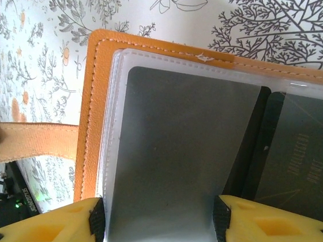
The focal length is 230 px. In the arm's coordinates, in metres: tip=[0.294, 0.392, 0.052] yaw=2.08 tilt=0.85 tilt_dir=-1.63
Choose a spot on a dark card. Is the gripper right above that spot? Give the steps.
Dark card: pixel (303, 155)
Going straight down, the gripper lands at: (160, 206)
Gap right in the image ≈ 0.047 m
Gap up in the image ≈ 0.023 m
Image right, in the arm's axes = (cos(yaw), sin(yaw)) = (cos(2.08), sin(2.08)) = (-0.487, 0.873)
Image up, in the arm's axes = (-sin(yaw), cos(yaw)) = (-0.873, -0.487)
Move = gap right × image right + gap up × image up = 0.047 × (-0.487, 0.873) + 0.023 × (-0.873, -0.487) = (-0.043, 0.030) m
New position = tip + move = (0.294, 0.392) + (-0.043, 0.030) = (0.251, 0.422) m
Length of the move = √((-0.043)² + 0.030²) = 0.052 m
Lined up (within 0.02 m)? 0.052 ≥ 0.02, so no
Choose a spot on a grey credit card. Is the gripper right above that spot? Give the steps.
Grey credit card: pixel (184, 138)
Going straight down, the gripper lands at: (160, 206)
Gap right in the image ≈ 0.014 m
Gap up in the image ≈ 0.029 m
Image right, in the arm's axes = (cos(yaw), sin(yaw)) = (cos(2.08), sin(2.08)) = (-0.487, 0.873)
Image up, in the arm's axes = (-sin(yaw), cos(yaw)) = (-0.873, -0.487)
Move = gap right × image right + gap up × image up = 0.014 × (-0.487, 0.873) + 0.029 × (-0.873, -0.487) = (-0.032, -0.002) m
New position = tip + move = (0.294, 0.392) + (-0.032, -0.002) = (0.262, 0.390) m
Length of the move = √((-0.032)² + (-0.002)²) = 0.032 m
Lined up (within 0.02 m)? 0.032 ≥ 0.02, so no
